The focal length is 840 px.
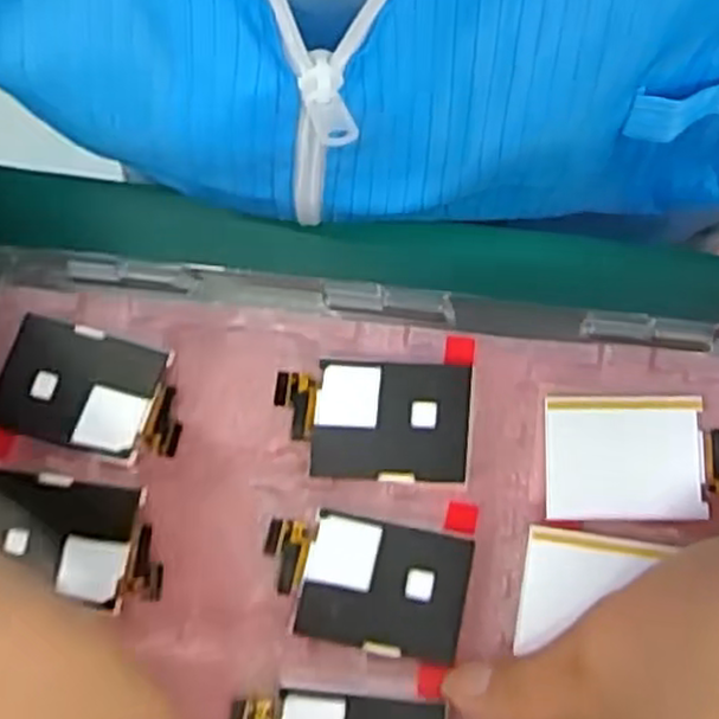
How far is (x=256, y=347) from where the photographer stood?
26.5 cm

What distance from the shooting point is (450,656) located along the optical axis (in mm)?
240

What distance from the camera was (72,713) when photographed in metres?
0.185

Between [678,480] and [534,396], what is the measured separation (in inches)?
4.27

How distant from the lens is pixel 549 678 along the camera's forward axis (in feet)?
0.677

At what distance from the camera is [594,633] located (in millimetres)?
195

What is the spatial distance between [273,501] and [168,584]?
3.5cm

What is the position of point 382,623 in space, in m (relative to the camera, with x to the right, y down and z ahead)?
(0.008, 0.073, 0.247)

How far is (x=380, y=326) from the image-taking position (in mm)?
262

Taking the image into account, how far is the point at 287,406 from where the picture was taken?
26.1 cm

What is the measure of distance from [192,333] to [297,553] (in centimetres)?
7.4

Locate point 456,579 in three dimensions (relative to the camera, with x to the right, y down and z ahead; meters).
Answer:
(0.029, 0.061, 0.243)

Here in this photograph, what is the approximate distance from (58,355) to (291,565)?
0.095 metres

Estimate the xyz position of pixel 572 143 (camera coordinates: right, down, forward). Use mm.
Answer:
(65, -65, 242)

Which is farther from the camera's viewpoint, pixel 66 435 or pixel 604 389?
pixel 66 435

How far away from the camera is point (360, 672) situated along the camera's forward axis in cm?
24.9

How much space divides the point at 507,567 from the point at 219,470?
0.089 meters

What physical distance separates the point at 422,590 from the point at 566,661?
5.3 centimetres

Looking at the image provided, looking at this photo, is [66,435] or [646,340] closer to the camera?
[646,340]

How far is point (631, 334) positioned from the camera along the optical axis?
249mm
